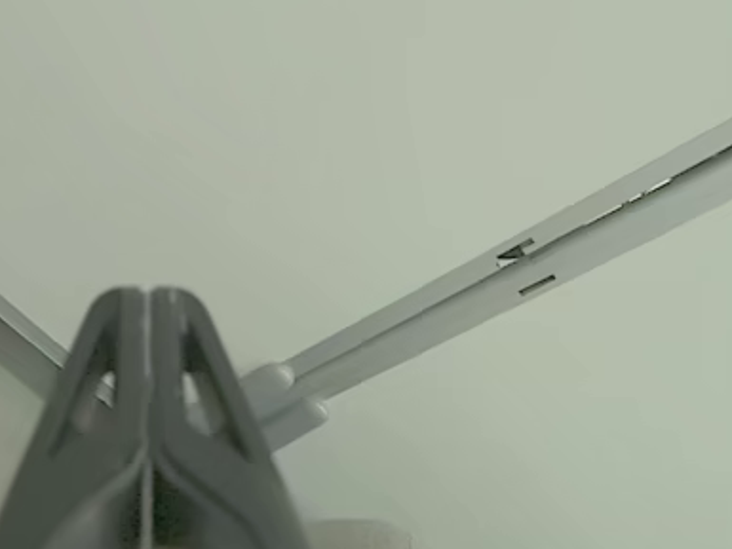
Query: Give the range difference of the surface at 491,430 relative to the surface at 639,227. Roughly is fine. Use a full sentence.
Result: Along the viewing axis, the surface at 491,430 lies beyond the surface at 639,227 by 144 mm.
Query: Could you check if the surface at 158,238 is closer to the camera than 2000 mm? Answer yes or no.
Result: yes
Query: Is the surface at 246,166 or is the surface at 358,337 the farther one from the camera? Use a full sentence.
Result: Between the surface at 246,166 and the surface at 358,337, the one lying at greater depth is the surface at 358,337.
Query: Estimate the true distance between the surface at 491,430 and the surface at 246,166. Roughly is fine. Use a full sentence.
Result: The straight-line distance between the surface at 491,430 and the surface at 246,166 is 444 mm.
